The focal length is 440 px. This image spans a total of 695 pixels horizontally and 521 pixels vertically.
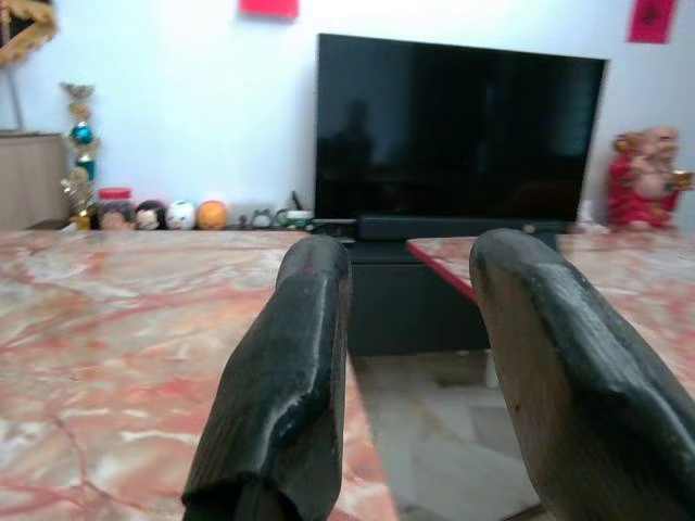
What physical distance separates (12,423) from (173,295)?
0.29 m

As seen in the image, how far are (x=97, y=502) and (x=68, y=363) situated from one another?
20.6 centimetres

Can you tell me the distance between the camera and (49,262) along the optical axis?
0.76m

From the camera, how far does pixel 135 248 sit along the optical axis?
87.1 centimetres

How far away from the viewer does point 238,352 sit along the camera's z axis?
0.213ft

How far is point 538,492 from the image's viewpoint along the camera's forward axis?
7.4cm

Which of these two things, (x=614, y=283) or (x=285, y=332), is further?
(x=614, y=283)

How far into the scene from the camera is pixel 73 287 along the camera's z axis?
2.120 feet

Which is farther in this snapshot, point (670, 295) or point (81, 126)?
point (81, 126)

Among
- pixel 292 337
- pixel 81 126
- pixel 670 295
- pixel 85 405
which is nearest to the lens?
pixel 292 337

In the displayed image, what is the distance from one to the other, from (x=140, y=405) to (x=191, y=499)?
37.7cm

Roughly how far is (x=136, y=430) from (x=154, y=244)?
61.5 cm

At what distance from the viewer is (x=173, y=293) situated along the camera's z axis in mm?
634

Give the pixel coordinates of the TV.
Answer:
(456, 125)

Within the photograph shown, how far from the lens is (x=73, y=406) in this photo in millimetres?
380

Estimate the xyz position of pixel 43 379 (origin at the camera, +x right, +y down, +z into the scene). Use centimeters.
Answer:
(-29.1, 11.3, 41.8)

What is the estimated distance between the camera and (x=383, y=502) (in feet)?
0.97

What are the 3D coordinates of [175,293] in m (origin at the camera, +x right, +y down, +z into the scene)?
(-0.251, 0.049, 0.634)
